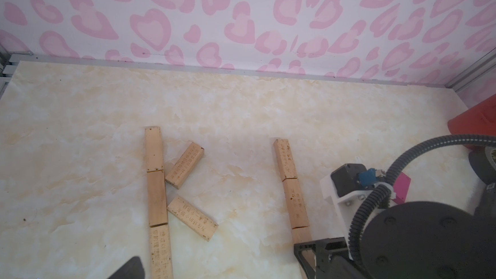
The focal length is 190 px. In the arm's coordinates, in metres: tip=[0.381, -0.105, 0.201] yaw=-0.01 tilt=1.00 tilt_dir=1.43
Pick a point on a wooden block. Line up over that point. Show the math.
Wooden block: at (155, 151)
Where the gripper would land: (208, 271)
Gap right in the picture: about -0.097 m
Gap up in the picture: about 0.159 m
Picture right, in the arm's axes = (cos(yaw), sin(yaw)) = (cos(-0.01), sin(-0.01)) = (1.000, -0.010)
Picture up, in the arm's axes = (-sin(yaw), cos(yaw)) = (0.010, 1.000)
Move = gap right * picture right + gap up * picture up = -0.097 * (1.000, -0.010) + 0.159 * (0.010, 1.000) = (-0.095, 0.160) m
New position = tip + move = (0.381, -0.105) + (-0.095, 0.160) = (0.286, 0.055) m
Distance to move = sqrt((-0.095)^2 + 0.160^2) = 0.186 m
Lined up already (within 0.02 m)? 0.186 >= 0.02, so no
